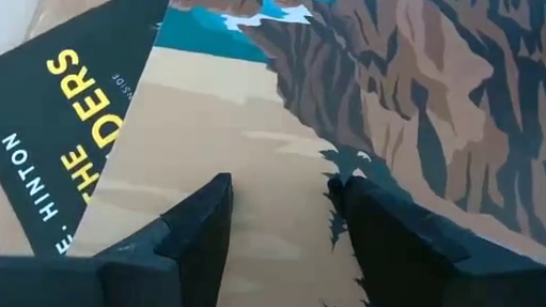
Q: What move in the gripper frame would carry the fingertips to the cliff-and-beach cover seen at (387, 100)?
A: 4.2 cm to the right, 2.3 cm up and 3.2 cm forward.
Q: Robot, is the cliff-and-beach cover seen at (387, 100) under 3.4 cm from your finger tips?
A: No.
